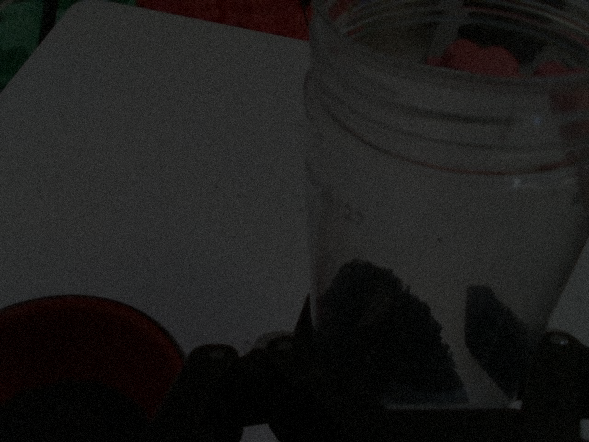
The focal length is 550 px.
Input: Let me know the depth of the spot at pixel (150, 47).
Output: Roughly 63.7 centimeters from the viewpoint.
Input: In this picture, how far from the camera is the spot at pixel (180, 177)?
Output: About 50.5 centimeters.
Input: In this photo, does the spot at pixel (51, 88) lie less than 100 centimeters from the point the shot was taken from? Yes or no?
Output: Yes
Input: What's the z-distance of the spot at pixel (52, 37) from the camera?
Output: Approximately 62.6 centimeters.
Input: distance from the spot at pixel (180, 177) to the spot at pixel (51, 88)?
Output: Just about 17.9 centimeters.
